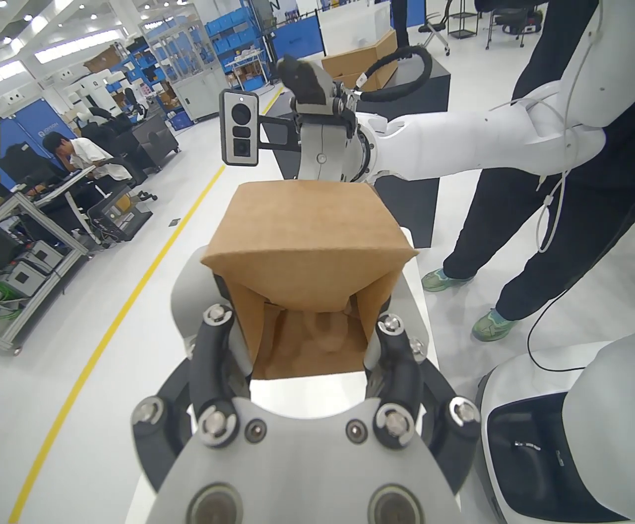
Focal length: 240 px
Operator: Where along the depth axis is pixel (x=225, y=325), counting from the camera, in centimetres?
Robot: 8.7 cm.
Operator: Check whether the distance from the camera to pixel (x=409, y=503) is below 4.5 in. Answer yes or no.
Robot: Yes.
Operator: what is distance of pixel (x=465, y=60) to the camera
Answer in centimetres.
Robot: 325.1 cm.
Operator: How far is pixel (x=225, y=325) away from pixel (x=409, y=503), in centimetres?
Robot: 7.2 cm.
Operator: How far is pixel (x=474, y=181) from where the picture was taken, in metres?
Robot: 1.687 m.
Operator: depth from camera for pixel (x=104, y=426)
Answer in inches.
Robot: 48.9 in.
